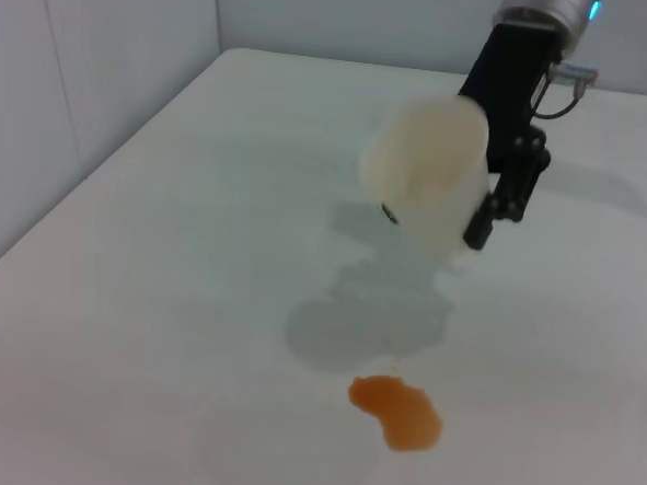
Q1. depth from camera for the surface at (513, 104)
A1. It's roughly 42.0 centimetres from the lens.

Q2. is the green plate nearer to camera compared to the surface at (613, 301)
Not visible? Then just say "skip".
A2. skip

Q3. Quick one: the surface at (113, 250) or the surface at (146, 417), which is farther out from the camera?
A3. The surface at (113, 250) is further away.

